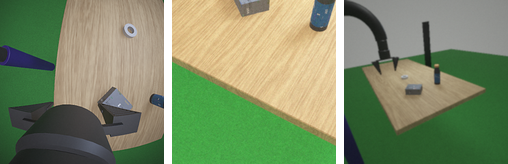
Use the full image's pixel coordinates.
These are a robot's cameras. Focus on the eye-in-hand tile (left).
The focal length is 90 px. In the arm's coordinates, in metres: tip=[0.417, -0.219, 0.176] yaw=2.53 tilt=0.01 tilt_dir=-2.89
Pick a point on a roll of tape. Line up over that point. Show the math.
Roll of tape: pixel (132, 29)
Going straight down, the gripper lands at: (78, 89)
Gap right in the image ≈ 0.216 m
Gap up in the image ≈ 0.238 m
Image right, in the arm's axes = (cos(yaw), sin(yaw)) = (cos(2.53), sin(2.53)) = (-0.819, 0.574)
Image up, in the arm's axes = (-sin(yaw), cos(yaw)) = (-0.574, -0.819)
Move = gap right · image right + gap up · image up = 0.216 · (-0.819, 0.574) + 0.238 · (-0.574, -0.819) = (-0.314, -0.071) m
Target = tip + move = (0.417, -0.219) + (-0.314, -0.071) = (0.103, -0.290) m
Distance to move = √((-0.314)² + (-0.071)²) = 0.322 m
Lined up to begin with (within 0.02 m)? 0.322 ≥ 0.02, so no
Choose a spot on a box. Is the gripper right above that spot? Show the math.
Box: pixel (116, 99)
Going straight down, the gripper lands at: (78, 89)
Gap right in the image ≈ 0.123 m
Gap up in the image ≈ -0.026 m
Image right, in the arm's axes = (cos(yaw), sin(yaw)) = (cos(2.53), sin(2.53)) = (-0.819, 0.574)
Image up, in the arm's axes = (-sin(yaw), cos(yaw)) = (-0.574, -0.819)
Move = gap right · image right + gap up · image up = 0.123 · (-0.819, 0.574) + (-0.026) · (-0.574, -0.819) = (-0.086, 0.092) m
Target = tip + move = (0.417, -0.219) + (-0.086, 0.092) = (0.331, -0.127) m
Distance to move = √((-0.086)² + 0.092²) = 0.126 m
Lined up (within 0.02 m)? 0.126 ≥ 0.02, so no
